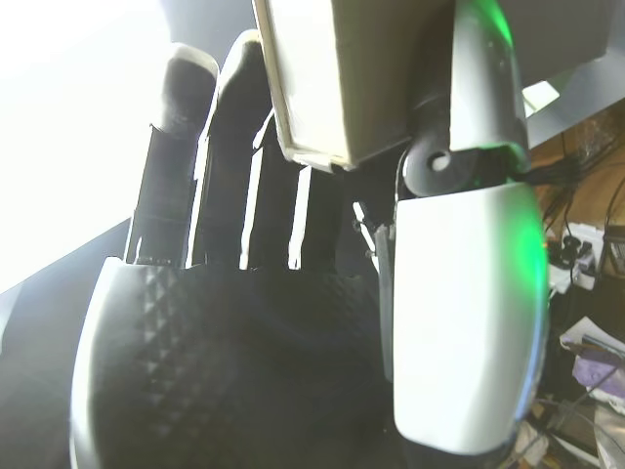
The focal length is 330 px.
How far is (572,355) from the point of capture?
3.398ft

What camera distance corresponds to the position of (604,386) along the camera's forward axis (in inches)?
38.73

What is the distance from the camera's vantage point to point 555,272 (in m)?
0.951
